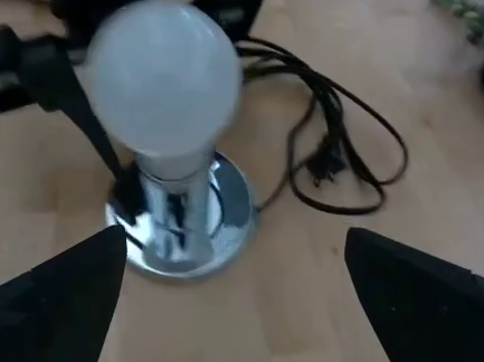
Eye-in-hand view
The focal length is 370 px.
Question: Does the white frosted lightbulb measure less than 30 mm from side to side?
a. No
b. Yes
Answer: a. No

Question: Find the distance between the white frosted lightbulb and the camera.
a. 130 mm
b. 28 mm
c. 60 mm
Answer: a. 130 mm

